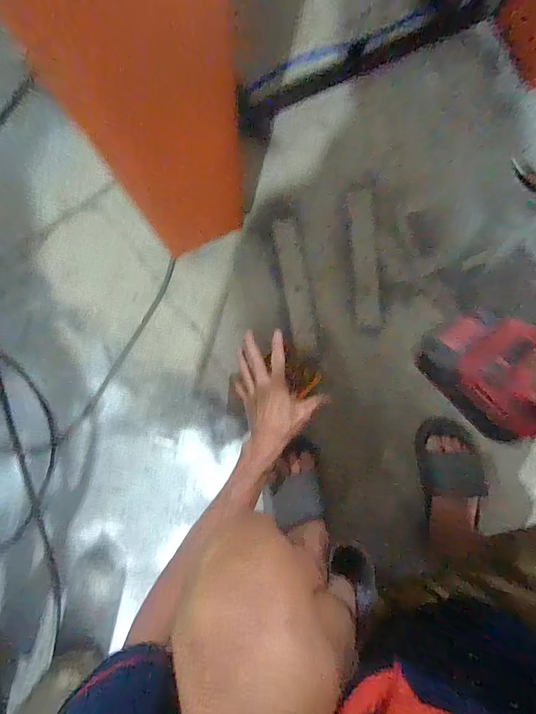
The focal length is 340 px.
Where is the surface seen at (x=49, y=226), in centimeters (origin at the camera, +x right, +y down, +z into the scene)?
(-38.6, -23.0, 60.6)

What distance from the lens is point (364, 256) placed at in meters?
0.631

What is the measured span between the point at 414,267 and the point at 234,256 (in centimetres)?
32.7

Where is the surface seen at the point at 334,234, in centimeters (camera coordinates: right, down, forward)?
(12.2, -22.5, 63.3)

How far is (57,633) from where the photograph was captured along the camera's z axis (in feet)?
1.951

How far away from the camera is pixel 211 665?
179 millimetres

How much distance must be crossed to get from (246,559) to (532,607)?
0.368 meters

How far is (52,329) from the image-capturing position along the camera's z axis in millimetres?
609

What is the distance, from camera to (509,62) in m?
0.648

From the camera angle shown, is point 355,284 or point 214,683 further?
point 355,284

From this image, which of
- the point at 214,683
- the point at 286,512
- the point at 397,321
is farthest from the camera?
the point at 397,321

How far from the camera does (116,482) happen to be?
1.979 feet

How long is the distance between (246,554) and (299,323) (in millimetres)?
453

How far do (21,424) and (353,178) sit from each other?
74.5cm

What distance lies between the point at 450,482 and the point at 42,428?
28.01 inches

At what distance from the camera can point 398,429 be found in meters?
0.632

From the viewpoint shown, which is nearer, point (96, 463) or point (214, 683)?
point (214, 683)

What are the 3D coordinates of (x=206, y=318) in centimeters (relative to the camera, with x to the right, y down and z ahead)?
(-11.1, -6.9, 61.6)

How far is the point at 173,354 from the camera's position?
0.614m

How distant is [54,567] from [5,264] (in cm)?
54.1

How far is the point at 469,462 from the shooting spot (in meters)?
0.582

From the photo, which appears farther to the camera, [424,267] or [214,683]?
[424,267]

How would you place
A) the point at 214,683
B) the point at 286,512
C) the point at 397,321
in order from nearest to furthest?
1. the point at 214,683
2. the point at 286,512
3. the point at 397,321
